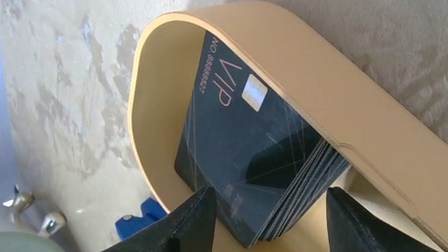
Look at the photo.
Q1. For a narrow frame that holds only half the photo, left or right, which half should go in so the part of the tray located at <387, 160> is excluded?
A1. left

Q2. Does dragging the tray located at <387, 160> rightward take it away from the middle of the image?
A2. yes

